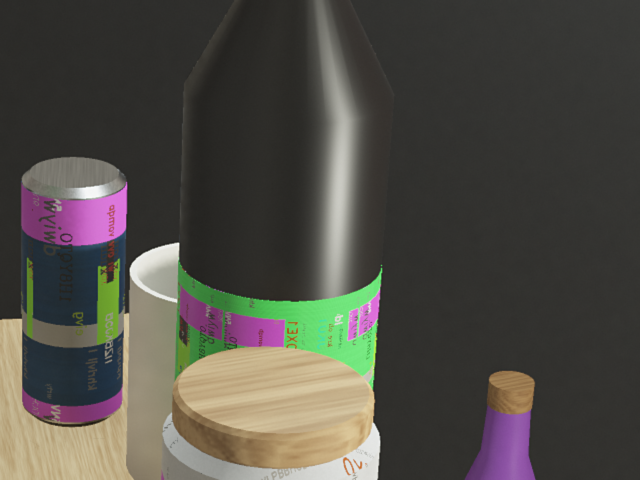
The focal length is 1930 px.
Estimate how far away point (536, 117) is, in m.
1.50
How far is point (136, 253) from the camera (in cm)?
169.1
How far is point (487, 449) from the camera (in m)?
1.28
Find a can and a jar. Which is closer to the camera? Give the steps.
Can: pixel (73, 290), depth ≈ 97.8 cm
Jar: pixel (270, 419), depth ≈ 72.3 cm
Comparison: 72.3 < 97.8
Answer: jar
